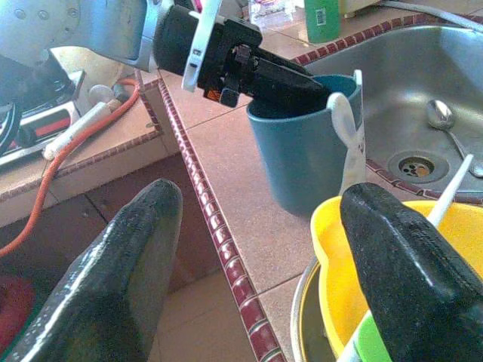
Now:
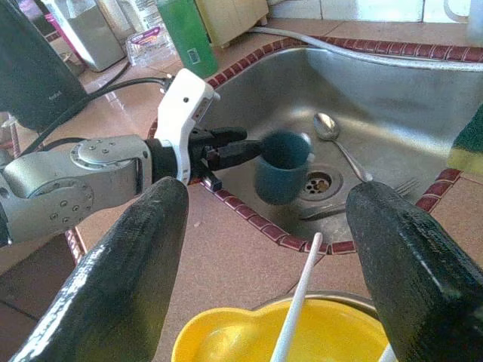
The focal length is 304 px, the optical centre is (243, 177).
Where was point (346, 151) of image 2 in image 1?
[459, 142]
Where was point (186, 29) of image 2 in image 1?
out of view
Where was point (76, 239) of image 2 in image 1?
[189, 153]
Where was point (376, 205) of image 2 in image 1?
on the gripper
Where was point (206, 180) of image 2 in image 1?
moved
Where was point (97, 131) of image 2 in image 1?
hidden
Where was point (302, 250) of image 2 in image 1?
[418, 196]
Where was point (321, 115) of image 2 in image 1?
[437, 102]
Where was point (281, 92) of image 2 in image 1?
[398, 71]
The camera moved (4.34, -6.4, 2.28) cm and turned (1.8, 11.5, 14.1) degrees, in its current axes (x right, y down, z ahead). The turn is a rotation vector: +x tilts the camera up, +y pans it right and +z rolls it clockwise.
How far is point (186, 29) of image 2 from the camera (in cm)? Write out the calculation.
Same point in image 1: out of view, so can't triangulate
Estimated depth ≈ 50.2 cm
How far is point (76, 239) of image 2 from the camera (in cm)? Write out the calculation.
Same point in image 1: (189, 153)
Lens distortion: small
With the camera's turn undone = (189, 153) rotated by (-1.8, -11.5, -14.1) degrees = (120, 184)
Disparity in y = 184 - 239 = -55 px
Pixels from centre = 184 - 177 = 7 px
Depth = (focal length · move down - pixels from centre · move ahead) / disparity = (304 · (-6.4) - 7 · 2.28) / (-55) = (-1945.6 - 15.96) / (-55) = -1961.56 / (-55) = 35.7 cm
